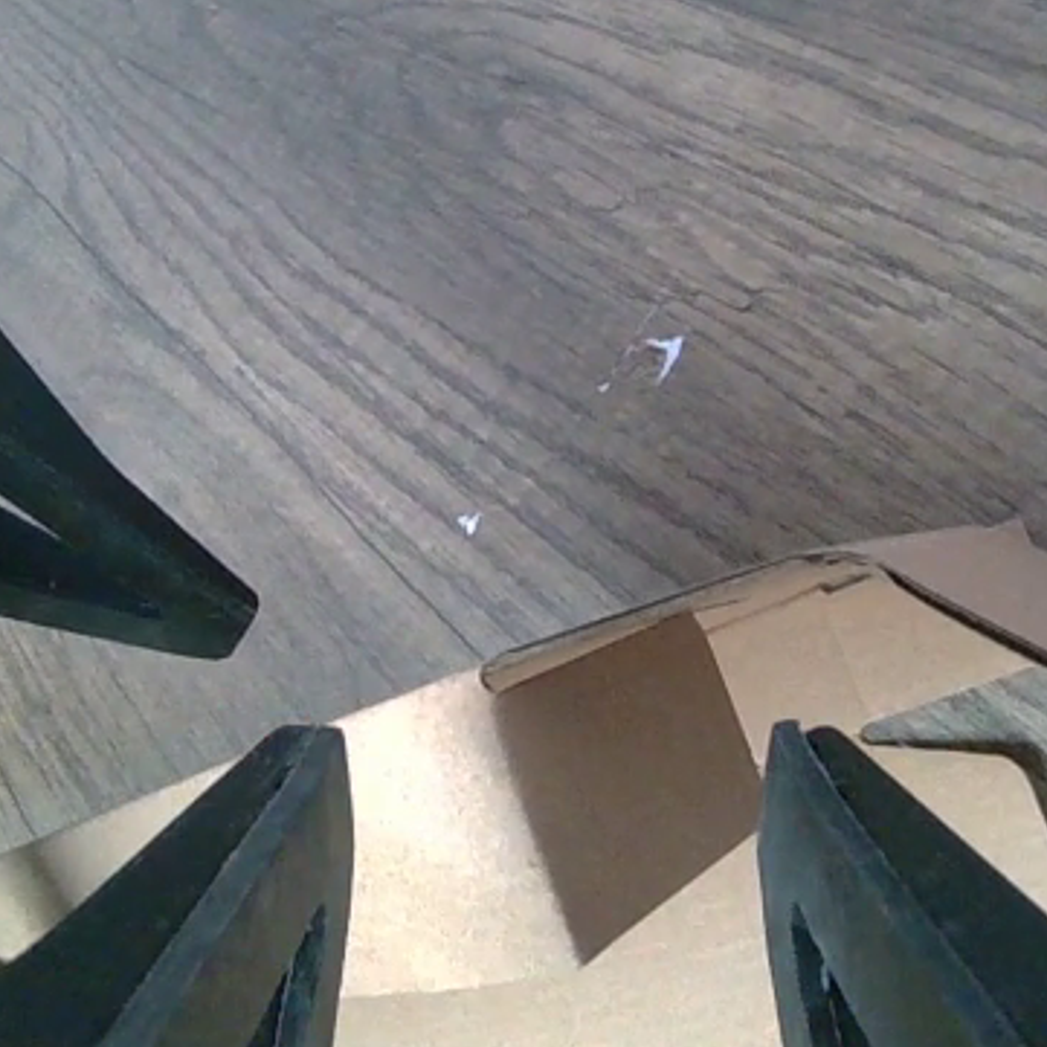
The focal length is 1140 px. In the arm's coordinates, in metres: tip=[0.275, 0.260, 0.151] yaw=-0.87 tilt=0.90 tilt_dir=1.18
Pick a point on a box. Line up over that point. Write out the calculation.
Box: pixel (558, 799)
Where the gripper would land: (728, 789)
Error right in the image: about -0.009 m
Error up in the image: about 0.000 m
Image right, in the arm's axes = (cos(yaw), sin(yaw)) = (cos(-0.87), sin(-0.87)) = (0.645, -0.764)
Image up, in the arm's axes = (-sin(yaw), cos(yaw)) = (0.764, 0.645)
Move = error right * image right + error up * image up = -0.009 * (0.645, -0.764) + 0.000 * (0.764, 0.645) = (-0.006, 0.007) m
New position = tip + move = (0.275, 0.260) + (-0.006, 0.007) = (0.269, 0.267) m
Distance to move = sqrt((-0.006)^2 + 0.007^2) = 0.009 m
Lined up before the move (within 0.02 m)? 0.009 < 0.02, so yes
